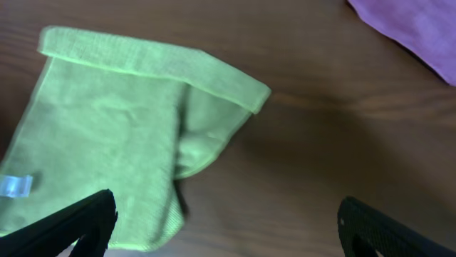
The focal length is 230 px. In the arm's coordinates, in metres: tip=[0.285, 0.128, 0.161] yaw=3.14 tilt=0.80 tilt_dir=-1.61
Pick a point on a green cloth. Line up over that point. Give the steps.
Green cloth: at (141, 106)
Where the gripper would land: (220, 216)
Error right in the picture: about -0.099 m
Error up in the picture: about 0.127 m
Picture right, in the arm's axes = (cos(yaw), sin(yaw)) = (cos(3.14), sin(3.14)) = (-1.000, 0.002)
Picture up, in the arm's axes = (-sin(yaw), cos(yaw)) = (-0.002, -1.000)
Move = error right * picture right + error up * picture up = -0.099 * (-1.000, 0.002) + 0.127 * (-0.002, -1.000) = (0.099, -0.127) m
New position = tip + move = (0.285, 0.128) + (0.099, -0.127) = (0.384, 0.001) m
Distance to move = sqrt(0.099^2 + (-0.127)^2) = 0.161 m
Already lined up (within 0.02 m)? 0.161 >= 0.02, so no
